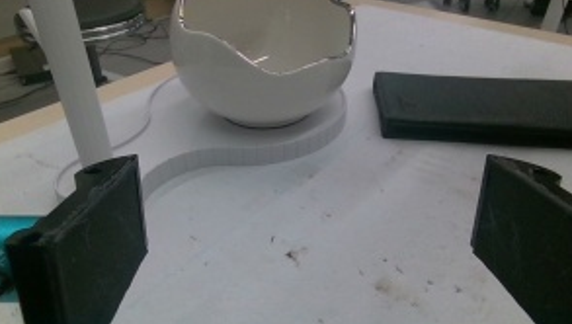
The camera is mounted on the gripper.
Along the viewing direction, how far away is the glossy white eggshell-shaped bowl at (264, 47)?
36.2 cm.
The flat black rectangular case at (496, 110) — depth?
34.4 cm.
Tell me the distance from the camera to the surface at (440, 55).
49.3 cm.
